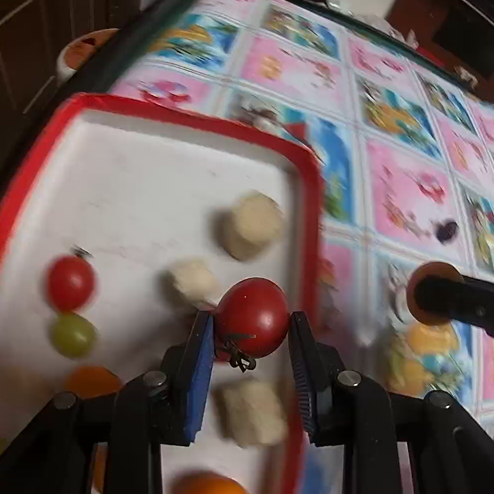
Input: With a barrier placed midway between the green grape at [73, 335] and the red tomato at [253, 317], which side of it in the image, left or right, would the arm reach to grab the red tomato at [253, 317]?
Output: right
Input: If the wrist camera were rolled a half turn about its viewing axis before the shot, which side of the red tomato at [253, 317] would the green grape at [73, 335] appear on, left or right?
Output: right
